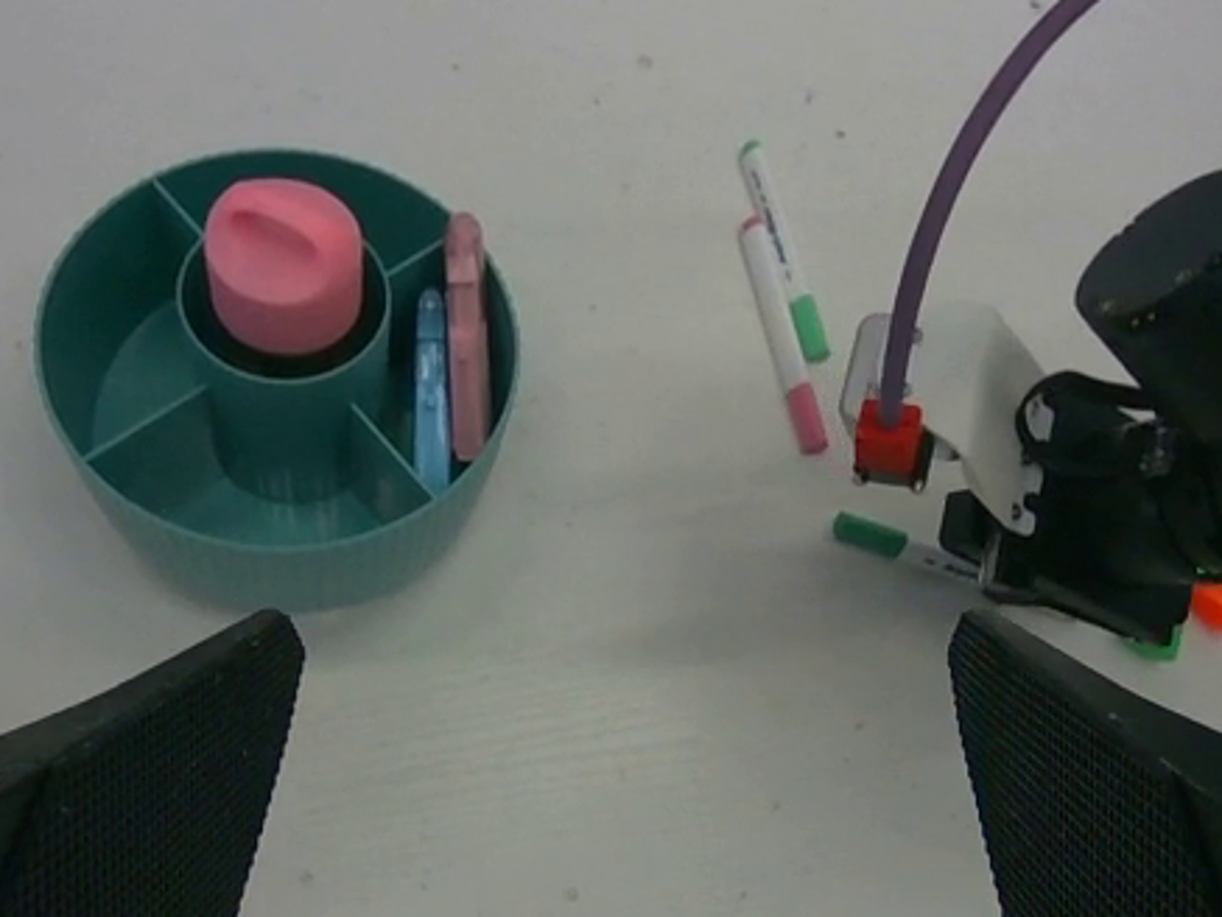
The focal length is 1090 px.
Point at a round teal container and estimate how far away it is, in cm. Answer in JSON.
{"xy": [267, 490], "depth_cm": 38.4}
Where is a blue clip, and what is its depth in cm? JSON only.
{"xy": [434, 334], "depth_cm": 37.5}
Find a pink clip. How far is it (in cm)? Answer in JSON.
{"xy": [465, 250], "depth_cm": 36.1}
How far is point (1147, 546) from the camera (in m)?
0.347
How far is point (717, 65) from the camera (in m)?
0.571
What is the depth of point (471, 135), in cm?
51.4
